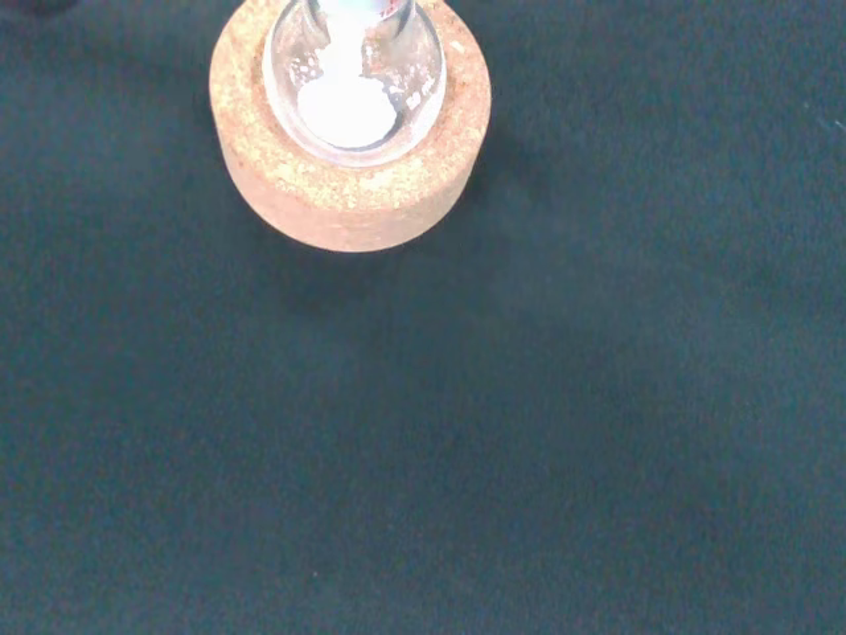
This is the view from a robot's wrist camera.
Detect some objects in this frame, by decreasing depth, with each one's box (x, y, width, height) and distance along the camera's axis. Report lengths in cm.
1. cork ring stand: [210, 0, 282, 253], 21.7 cm
2. round-bottom glass flask: [263, 0, 184, 168], 21.5 cm

